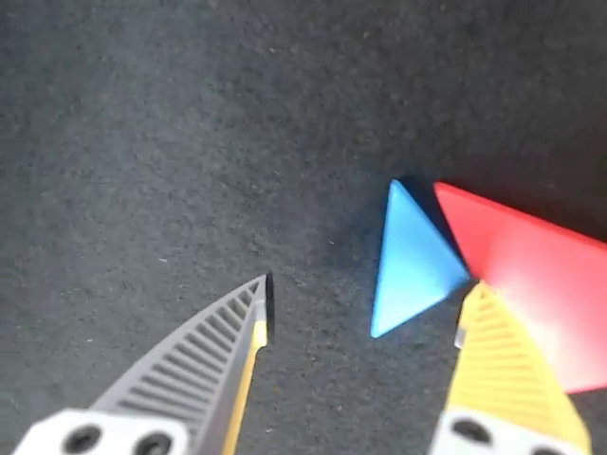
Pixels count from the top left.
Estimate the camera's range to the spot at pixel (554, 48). 10.0 cm
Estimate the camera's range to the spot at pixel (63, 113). 14.3 cm
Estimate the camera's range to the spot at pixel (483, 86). 10.7 cm
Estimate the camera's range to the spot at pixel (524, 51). 10.2 cm
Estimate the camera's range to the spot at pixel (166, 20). 12.3 cm
